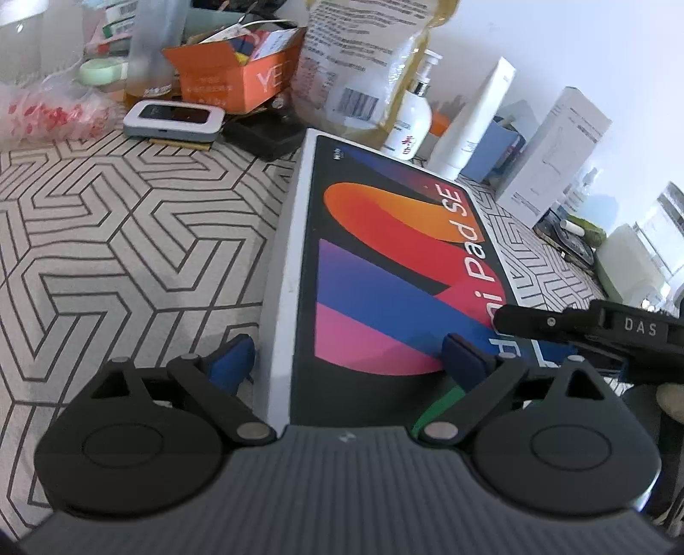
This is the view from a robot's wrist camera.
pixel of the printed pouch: column 364, row 64
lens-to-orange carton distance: 25.5 cm.
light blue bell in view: No.
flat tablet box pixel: column 398, row 273
